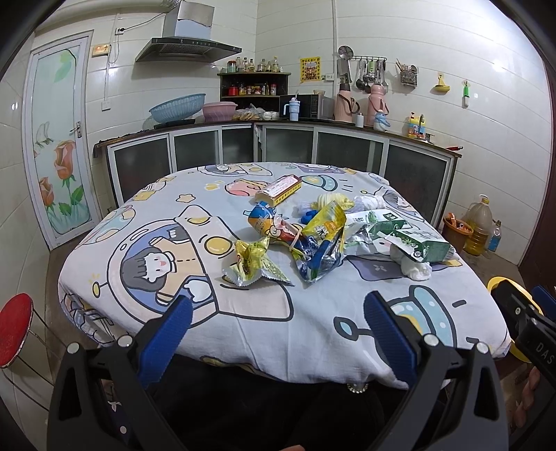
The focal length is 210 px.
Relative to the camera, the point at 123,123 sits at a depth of 1377 mm.
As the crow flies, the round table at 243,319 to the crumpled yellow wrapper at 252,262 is 71 mm.
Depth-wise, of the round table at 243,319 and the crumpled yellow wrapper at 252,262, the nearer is the round table.
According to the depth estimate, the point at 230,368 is 199 mm from the camera.
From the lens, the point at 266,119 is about 1983 mm away.
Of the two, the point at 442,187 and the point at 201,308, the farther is the point at 442,187.
